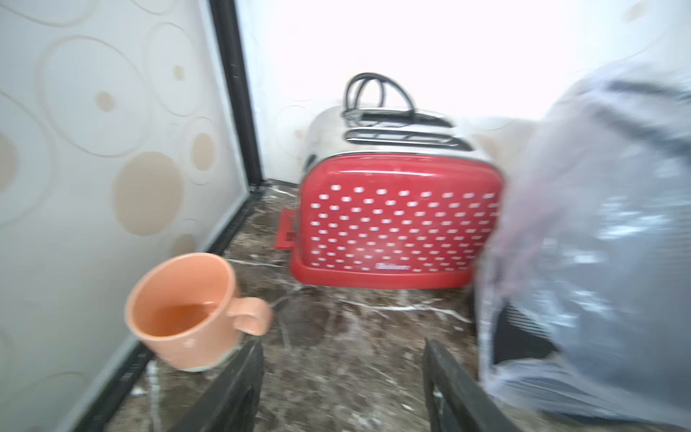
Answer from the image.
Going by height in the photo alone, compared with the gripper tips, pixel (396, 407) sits lower.
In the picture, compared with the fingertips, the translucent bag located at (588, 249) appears higher.
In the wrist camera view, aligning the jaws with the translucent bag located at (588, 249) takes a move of 0.150 m right and 0.005 m up.
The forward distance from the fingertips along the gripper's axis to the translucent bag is 0.060 m.
